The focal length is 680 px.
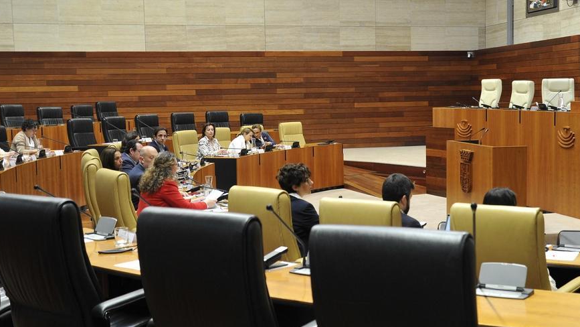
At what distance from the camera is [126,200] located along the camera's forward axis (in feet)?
15.3

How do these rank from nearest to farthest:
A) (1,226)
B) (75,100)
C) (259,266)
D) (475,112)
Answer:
(259,266) < (1,226) < (475,112) < (75,100)

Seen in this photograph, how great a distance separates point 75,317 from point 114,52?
38.4ft

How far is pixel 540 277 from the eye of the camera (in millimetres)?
2950

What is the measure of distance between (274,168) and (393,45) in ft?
20.4

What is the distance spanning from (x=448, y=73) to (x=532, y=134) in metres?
7.70

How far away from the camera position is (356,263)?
184 cm

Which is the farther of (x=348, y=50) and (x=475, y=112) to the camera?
(x=348, y=50)

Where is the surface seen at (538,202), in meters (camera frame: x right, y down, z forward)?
(2.81, 0.44, 7.57)

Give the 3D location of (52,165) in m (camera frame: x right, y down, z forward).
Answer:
(-2.84, 0.02, 8.35)

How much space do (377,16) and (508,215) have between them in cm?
1223

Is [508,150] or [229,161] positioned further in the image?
[229,161]

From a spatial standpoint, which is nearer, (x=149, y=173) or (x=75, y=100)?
(x=149, y=173)

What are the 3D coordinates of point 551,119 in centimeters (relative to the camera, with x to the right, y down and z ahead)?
(285, -48, 727)

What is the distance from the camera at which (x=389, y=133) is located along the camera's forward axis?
15.2 m

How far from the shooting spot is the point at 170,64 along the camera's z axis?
549 inches

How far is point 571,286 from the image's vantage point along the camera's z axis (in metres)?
2.96

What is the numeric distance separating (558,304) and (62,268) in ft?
5.86

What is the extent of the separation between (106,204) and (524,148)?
14.6 feet

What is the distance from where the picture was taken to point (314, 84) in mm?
14646

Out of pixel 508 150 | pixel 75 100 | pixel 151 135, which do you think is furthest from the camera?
pixel 75 100

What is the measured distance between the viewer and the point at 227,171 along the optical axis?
900 centimetres

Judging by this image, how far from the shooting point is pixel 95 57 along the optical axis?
13617mm
